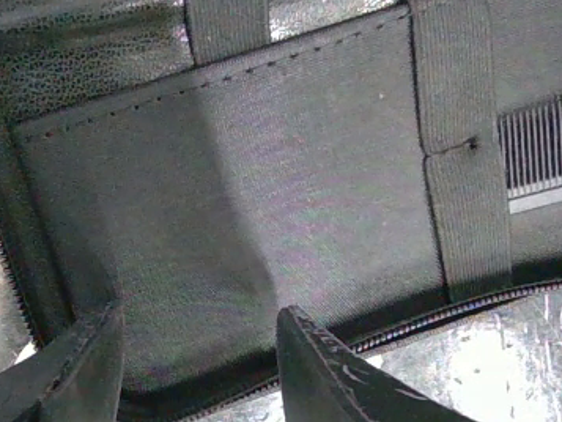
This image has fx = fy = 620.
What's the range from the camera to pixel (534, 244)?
175mm
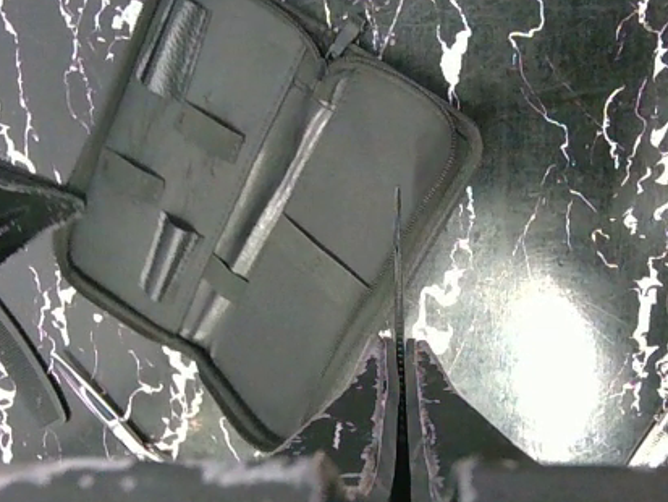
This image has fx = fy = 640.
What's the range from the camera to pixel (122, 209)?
419mm
